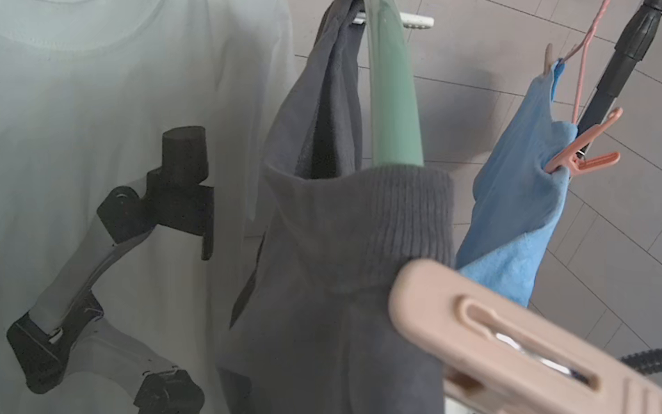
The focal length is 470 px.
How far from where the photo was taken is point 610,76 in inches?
19.15

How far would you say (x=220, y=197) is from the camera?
39.3 cm

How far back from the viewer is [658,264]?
765 millimetres

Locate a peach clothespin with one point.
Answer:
[574,373]

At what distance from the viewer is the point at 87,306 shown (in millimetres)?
363

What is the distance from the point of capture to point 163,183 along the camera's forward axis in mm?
349

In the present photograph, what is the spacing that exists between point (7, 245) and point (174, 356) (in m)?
0.189

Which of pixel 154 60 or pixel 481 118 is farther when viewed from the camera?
pixel 481 118

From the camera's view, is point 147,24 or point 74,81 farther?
point 147,24

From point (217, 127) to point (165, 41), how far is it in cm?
7.5

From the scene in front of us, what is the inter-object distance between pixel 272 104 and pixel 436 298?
334 mm

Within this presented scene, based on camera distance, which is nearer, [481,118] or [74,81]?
[74,81]

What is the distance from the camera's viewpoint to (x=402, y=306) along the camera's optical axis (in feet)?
0.245

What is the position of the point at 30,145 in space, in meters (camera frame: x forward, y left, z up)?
(0.265, 0.149, 0.030)

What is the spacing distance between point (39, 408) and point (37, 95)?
0.217 metres

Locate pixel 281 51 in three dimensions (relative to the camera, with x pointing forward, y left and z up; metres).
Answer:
(0.388, 0.038, 0.119)

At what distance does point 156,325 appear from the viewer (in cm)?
41.2

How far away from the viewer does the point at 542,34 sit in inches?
27.78
